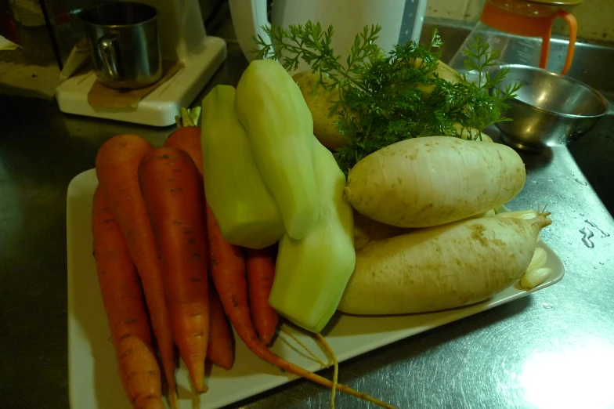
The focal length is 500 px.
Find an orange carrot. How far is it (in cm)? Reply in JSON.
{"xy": [181, 248], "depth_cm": 37.7}
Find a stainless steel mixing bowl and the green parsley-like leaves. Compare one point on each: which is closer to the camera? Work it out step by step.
Stainless steel mixing bowl: at (547, 108), depth ≈ 65.0 cm
Green parsley-like leaves: at (391, 87), depth ≈ 43.0 cm
Compare the depths: 43.0 < 65.0
Closer: green parsley-like leaves
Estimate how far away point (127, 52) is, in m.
0.56
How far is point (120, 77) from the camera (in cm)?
57.8
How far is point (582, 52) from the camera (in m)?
0.79
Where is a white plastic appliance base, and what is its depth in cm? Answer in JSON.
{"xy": [157, 99], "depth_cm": 59.6}
